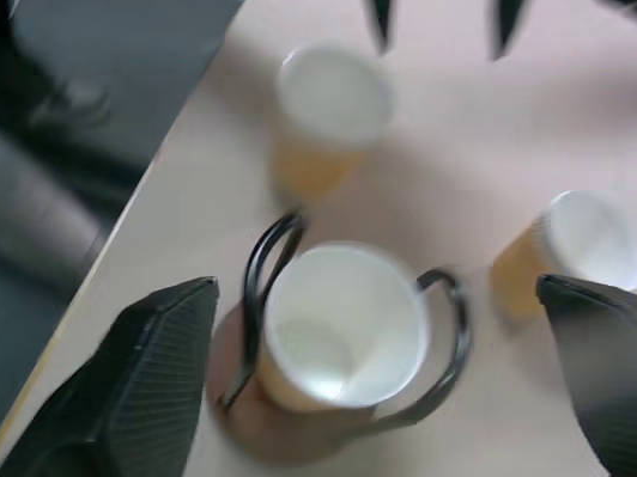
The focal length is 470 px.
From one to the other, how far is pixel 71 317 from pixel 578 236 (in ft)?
1.001

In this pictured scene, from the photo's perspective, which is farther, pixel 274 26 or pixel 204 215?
pixel 274 26

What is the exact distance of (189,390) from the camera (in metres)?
0.083

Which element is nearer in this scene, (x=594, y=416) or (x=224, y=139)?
(x=594, y=416)

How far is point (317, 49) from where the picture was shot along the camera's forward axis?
0.939ft

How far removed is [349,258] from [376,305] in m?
0.031

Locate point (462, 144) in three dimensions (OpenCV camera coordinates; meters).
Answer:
(0.126, -0.083, 0.410)

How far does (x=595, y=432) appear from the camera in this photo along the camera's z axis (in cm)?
7.9

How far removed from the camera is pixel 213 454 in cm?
24.5

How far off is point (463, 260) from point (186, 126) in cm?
22.5

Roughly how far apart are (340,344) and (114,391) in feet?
0.770

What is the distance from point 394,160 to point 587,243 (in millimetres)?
154

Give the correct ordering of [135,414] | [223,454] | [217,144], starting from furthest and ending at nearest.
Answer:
[217,144], [223,454], [135,414]

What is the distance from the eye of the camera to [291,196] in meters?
0.336

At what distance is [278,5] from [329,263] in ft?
1.008

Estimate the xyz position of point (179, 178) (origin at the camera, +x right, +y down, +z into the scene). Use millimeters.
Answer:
(-93, -40, 319)

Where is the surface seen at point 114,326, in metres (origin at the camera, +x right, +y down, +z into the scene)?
(-0.032, 0.014, 0.074)

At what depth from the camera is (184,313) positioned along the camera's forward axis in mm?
84

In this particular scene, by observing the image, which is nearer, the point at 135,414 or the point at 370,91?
the point at 135,414

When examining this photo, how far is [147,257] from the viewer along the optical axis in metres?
0.289

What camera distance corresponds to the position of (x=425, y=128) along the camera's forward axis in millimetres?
405

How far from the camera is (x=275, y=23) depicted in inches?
16.48

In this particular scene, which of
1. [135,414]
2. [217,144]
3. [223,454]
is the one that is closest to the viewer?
[135,414]
